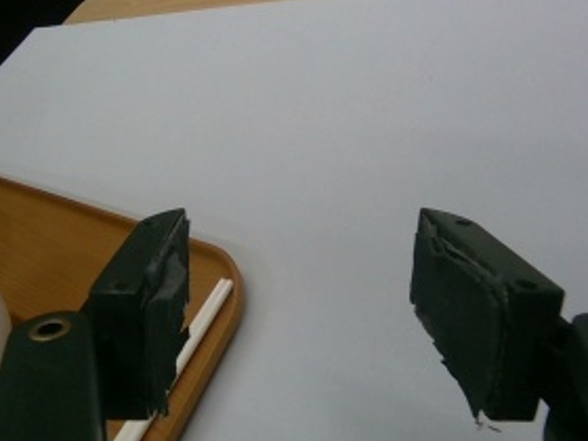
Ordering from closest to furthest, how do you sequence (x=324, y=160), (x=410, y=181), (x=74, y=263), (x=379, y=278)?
(x=379, y=278) → (x=410, y=181) → (x=324, y=160) → (x=74, y=263)

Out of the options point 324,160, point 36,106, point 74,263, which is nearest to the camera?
point 324,160

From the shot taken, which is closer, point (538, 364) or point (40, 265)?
point (538, 364)

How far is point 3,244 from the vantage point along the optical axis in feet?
1.105

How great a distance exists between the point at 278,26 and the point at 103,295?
336 millimetres

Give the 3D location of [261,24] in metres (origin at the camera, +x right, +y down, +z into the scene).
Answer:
(-0.027, -0.162, 0.374)

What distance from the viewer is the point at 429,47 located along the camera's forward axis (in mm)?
278

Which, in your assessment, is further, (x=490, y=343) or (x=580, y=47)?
(x=580, y=47)

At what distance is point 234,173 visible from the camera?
0.283 meters

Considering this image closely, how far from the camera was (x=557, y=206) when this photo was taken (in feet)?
0.639

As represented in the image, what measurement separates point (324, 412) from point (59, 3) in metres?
0.798

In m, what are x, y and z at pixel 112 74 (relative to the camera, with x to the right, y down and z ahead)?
(-0.178, -0.143, 0.434)

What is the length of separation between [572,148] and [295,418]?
0.546 ft

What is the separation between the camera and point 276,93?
1.025ft

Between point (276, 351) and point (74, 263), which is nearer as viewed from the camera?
point (276, 351)

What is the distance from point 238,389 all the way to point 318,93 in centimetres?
18.7

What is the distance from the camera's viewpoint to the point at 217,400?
20.3 cm

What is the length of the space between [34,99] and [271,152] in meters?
0.348

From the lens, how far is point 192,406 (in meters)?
0.199

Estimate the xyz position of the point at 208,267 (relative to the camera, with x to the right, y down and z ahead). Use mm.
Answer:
(-46, 25, 242)

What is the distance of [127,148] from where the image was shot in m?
0.349

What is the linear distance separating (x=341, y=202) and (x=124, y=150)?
0.644 ft

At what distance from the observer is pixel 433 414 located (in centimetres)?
16.9
